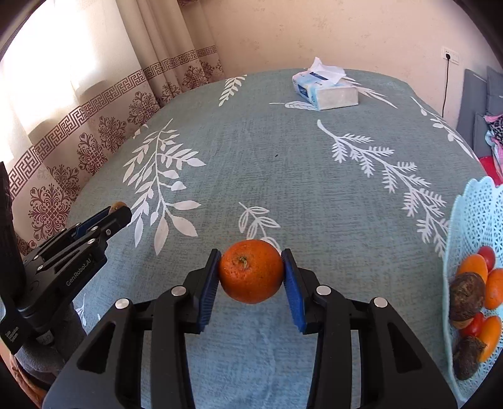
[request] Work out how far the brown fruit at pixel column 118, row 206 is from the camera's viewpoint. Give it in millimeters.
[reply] I'd estimate 166 mm.
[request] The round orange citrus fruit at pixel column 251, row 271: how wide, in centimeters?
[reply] 3.7 cm, roughly.
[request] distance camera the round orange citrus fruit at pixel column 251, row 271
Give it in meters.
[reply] Its depth is about 0.097 m.
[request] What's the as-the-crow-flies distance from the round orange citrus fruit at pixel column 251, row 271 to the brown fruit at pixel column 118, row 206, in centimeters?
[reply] Somewhere around 15.6 cm.
